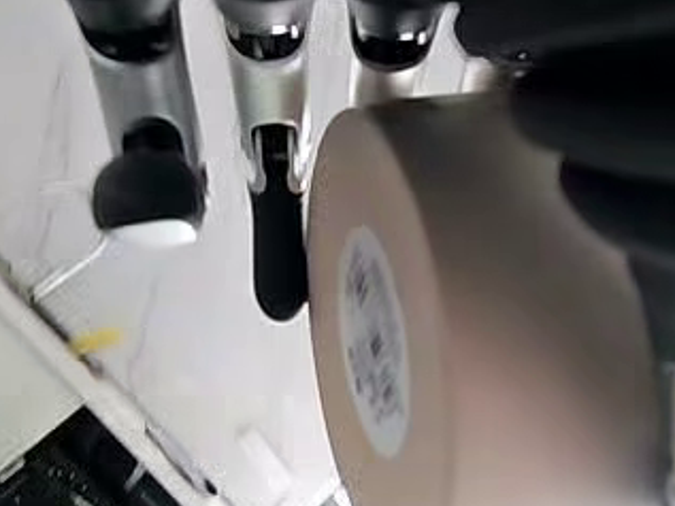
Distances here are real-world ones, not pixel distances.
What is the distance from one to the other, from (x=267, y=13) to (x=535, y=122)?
0.206ft

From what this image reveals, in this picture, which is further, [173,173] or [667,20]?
[173,173]

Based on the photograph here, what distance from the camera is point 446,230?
8.8cm

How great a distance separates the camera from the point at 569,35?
64mm

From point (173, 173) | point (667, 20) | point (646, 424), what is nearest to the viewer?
point (667, 20)

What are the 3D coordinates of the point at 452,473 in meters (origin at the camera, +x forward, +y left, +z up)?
(0.085, -0.015, -0.029)

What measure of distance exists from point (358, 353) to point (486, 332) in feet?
0.104

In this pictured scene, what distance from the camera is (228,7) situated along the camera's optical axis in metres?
0.121

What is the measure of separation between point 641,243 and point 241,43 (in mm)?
91

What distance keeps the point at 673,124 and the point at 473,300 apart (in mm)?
33

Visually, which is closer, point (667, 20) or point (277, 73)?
point (667, 20)

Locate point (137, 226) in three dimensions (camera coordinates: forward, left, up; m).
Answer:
(0.120, 0.035, 0.004)

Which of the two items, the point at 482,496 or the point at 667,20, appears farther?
the point at 482,496

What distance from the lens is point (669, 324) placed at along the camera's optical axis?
7.2cm

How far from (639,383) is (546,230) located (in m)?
0.024

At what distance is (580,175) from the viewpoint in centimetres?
7.4

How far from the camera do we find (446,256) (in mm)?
86

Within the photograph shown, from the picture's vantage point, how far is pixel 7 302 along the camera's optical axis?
4.694 feet

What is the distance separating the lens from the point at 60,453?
4.627 feet

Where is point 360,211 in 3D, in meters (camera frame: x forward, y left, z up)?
(0.105, -0.004, 0.006)

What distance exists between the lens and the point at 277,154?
0.483ft

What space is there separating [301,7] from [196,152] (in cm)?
3.3

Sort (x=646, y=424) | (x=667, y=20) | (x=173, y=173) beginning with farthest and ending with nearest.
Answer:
(x=173, y=173) > (x=646, y=424) > (x=667, y=20)
